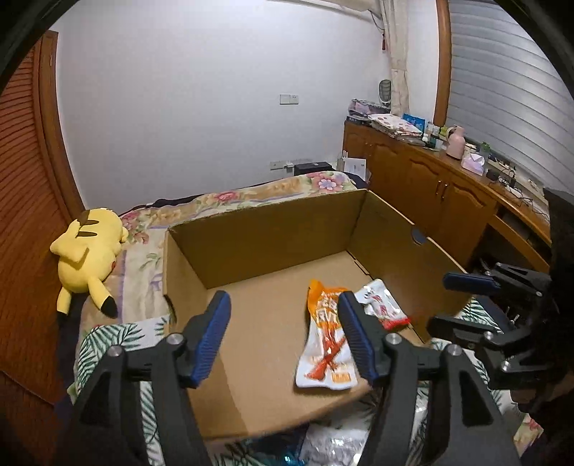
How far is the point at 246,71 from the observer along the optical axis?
132.4 cm

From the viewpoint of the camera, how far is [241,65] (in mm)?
1279

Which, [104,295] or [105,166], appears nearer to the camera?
[104,295]

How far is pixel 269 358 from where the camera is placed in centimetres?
24.4

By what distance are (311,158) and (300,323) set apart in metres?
1.995

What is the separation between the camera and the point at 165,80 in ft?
3.697

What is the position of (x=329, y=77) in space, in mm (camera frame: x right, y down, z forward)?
(401, -1440, 1561)

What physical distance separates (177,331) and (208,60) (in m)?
1.782

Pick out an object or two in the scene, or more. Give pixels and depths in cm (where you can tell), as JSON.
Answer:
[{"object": "floral bedspread", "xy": [251, 195], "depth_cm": 110.0}, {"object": "yellow plush toy", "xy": [88, 258]}]

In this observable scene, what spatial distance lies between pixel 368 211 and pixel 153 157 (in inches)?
68.72

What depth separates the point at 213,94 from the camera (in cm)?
135.4

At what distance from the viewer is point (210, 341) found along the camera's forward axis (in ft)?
0.264

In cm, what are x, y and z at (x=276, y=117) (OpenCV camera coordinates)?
(-7.4, -102.3, 166.7)

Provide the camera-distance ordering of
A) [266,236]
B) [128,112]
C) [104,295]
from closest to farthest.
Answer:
[266,236], [104,295], [128,112]

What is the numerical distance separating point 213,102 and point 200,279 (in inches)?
63.28

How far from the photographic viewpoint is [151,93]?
1.136 m

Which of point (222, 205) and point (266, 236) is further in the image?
point (222, 205)

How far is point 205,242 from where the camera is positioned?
279mm
